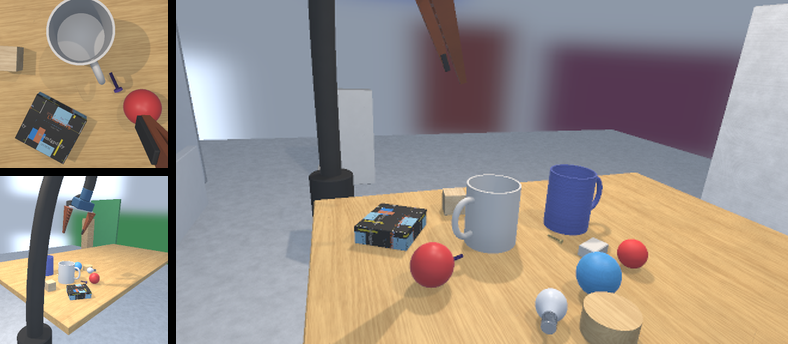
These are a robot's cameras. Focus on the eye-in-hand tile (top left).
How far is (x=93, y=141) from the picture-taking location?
1.269 feet

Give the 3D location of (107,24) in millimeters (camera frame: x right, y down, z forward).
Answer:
(32, -84, 303)

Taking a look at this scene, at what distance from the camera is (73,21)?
1.162ft

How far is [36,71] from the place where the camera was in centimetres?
36.9

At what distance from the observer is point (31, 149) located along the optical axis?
1.272 feet

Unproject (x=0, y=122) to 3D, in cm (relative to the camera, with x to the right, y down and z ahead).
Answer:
(-15.1, 7.0, 38.1)

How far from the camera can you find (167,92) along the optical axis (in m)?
0.376

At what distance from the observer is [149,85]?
374 millimetres

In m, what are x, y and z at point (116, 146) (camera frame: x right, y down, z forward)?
(0.056, 0.108, 0.388)

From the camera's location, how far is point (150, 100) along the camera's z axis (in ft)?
1.068

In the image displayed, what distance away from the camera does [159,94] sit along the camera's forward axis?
376mm

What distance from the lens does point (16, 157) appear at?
0.390m
